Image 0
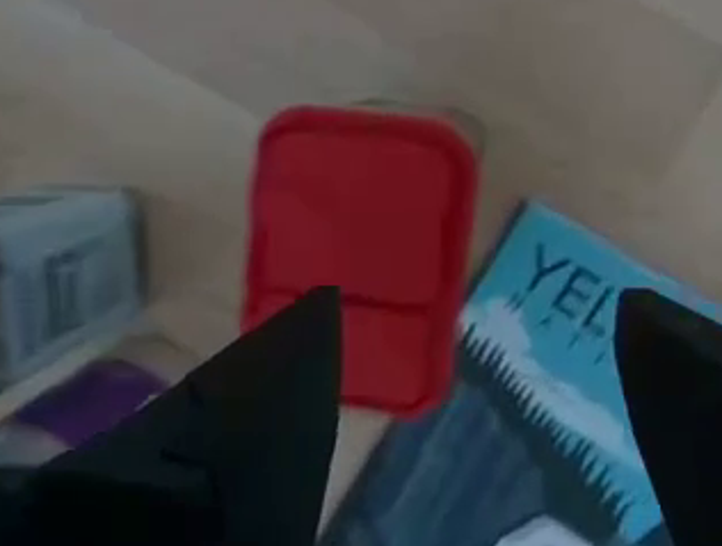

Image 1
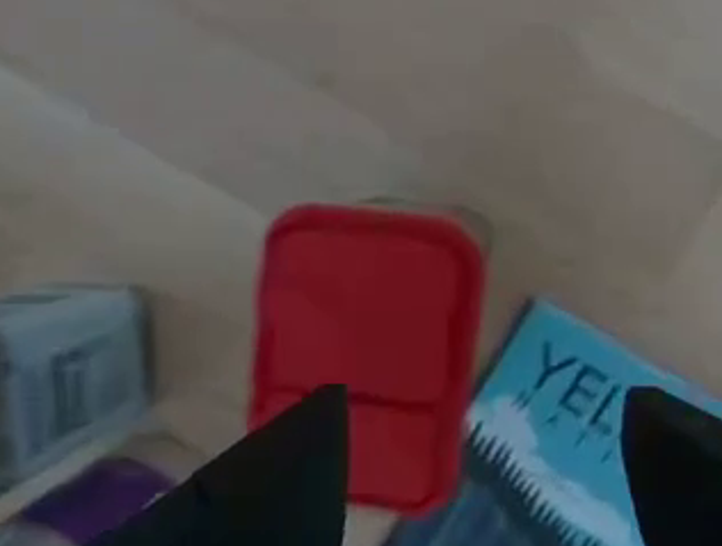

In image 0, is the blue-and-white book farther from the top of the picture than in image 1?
no
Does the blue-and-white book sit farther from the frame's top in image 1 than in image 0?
yes
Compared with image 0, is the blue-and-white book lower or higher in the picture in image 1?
lower
